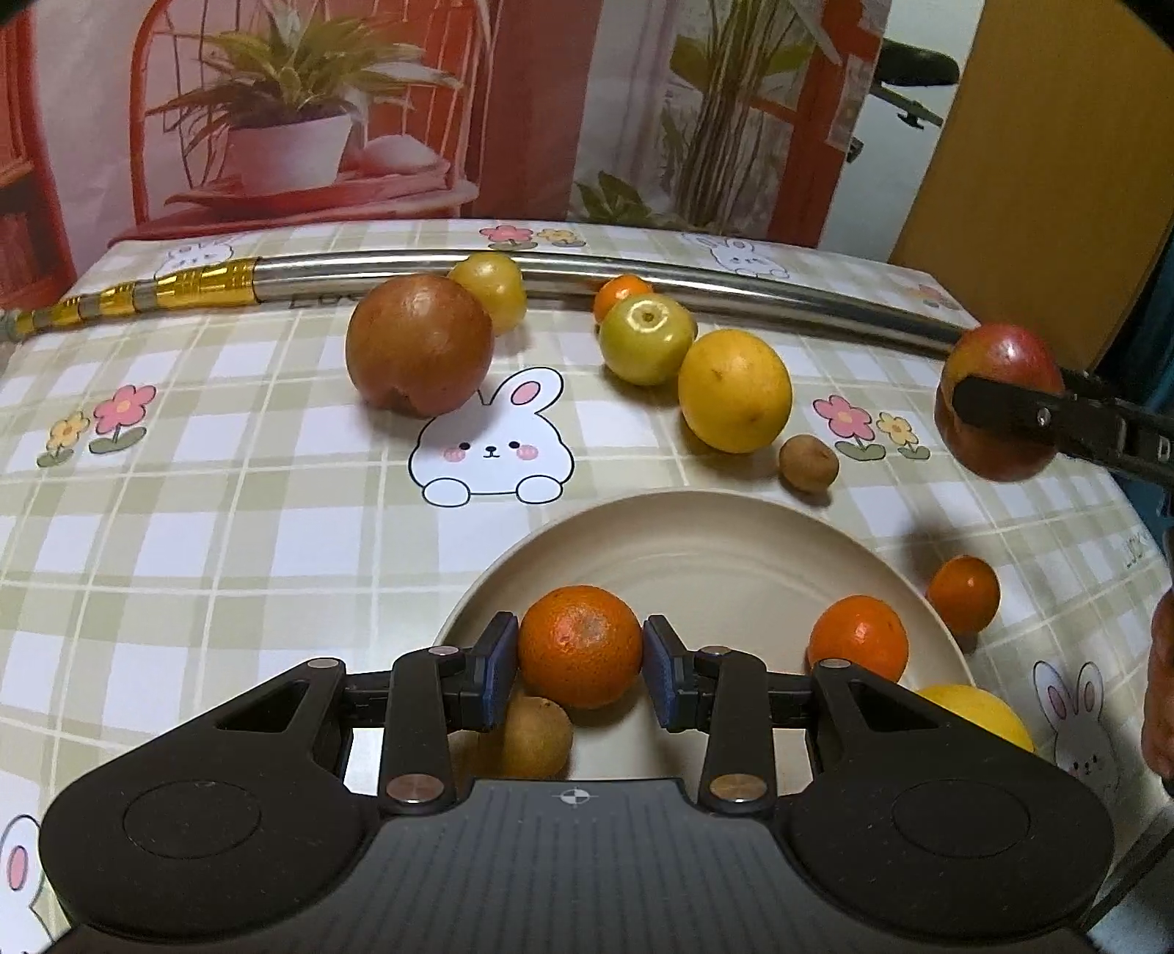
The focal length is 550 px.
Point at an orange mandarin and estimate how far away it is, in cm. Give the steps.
Position in the image: (580, 639)
Edge pixels: (580, 585), (580, 709)
Span in pixels = 709 − 585 = 124 px
True span ≈ 3.5 cm
Depth = focal length × true span ÷ span in pixels = 550 × 3.5 ÷ 124 = 15.5 cm
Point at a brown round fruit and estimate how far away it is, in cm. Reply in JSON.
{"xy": [419, 353], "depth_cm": 20.8}
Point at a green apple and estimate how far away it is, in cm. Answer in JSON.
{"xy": [646, 342], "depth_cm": 25.4}
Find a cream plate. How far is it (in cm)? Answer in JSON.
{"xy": [661, 507], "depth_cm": 19.5}
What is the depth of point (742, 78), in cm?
49.5
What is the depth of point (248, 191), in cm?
46.5
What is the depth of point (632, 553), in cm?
19.4
